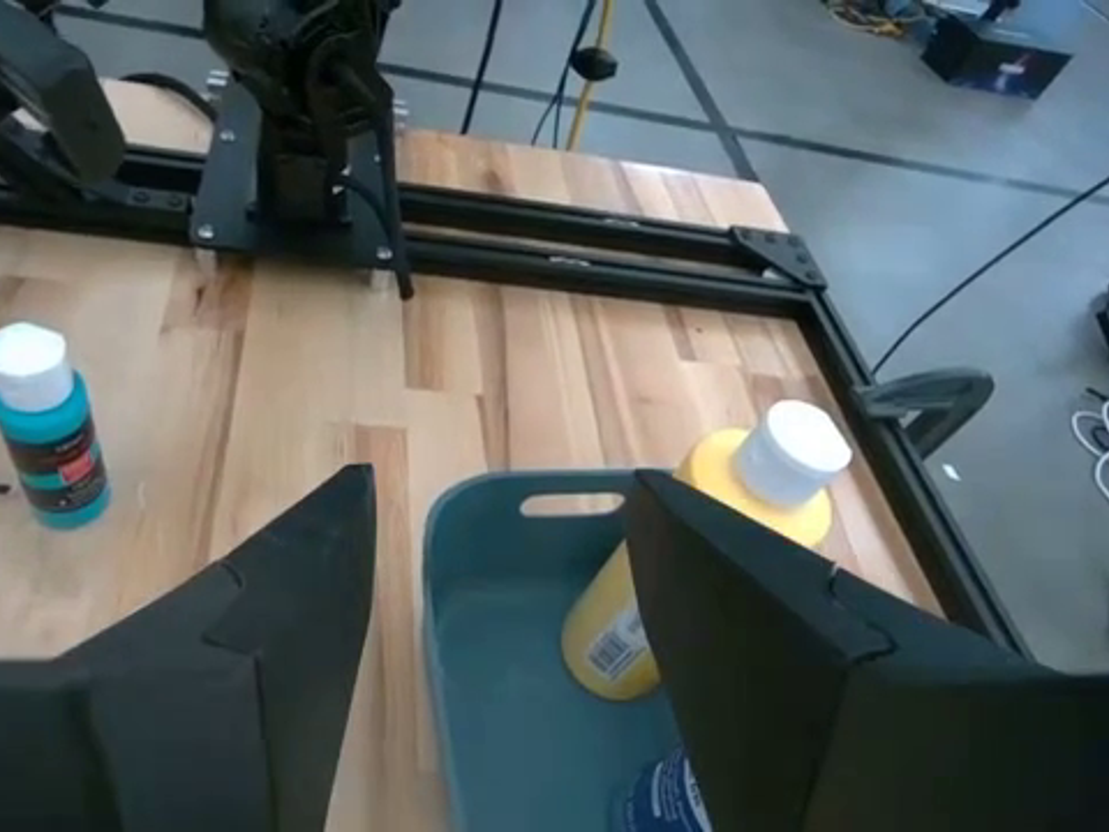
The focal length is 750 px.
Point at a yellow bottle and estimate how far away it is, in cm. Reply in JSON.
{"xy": [761, 470], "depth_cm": 22.8}
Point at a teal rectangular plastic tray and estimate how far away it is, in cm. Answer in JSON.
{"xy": [546, 747], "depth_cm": 31.3}
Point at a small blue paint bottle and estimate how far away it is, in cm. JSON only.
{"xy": [38, 396], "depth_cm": 27.3}
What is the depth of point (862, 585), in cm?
7.0
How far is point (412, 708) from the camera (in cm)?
31.4
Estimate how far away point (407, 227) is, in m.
0.517
